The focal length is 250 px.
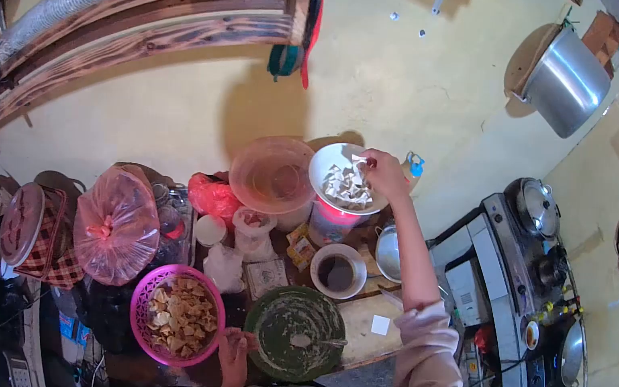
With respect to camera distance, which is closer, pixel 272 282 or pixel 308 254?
pixel 272 282

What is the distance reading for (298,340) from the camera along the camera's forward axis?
0.569 metres

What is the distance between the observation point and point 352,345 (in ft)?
1.876

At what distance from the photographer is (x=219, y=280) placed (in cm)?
54.0

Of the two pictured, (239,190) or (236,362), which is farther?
(239,190)

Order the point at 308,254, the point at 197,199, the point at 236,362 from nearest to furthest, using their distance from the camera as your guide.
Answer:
the point at 236,362 → the point at 197,199 → the point at 308,254

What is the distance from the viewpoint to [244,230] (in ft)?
1.876

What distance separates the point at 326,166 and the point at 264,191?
157mm

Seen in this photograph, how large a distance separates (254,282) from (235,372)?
0.281 m

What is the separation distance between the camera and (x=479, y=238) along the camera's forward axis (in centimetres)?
115.1

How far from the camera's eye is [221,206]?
58.2cm

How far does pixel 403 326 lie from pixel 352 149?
1.318ft

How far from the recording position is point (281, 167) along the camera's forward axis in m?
0.608

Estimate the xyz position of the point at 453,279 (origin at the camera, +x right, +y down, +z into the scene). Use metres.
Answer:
(1.018, 0.594, 1.451)

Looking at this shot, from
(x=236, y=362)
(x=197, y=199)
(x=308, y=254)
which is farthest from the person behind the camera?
(x=308, y=254)

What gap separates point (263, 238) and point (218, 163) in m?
0.264

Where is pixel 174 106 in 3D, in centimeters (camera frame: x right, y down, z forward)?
(-32.3, -21.2, 50.4)

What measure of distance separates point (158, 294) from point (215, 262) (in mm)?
204

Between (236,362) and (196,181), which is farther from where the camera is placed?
(196,181)

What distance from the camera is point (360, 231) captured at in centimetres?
80.7

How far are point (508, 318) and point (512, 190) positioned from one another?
719 millimetres

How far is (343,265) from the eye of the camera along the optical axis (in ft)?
3.158

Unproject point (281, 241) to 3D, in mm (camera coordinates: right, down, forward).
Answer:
(-79, 132, 675)
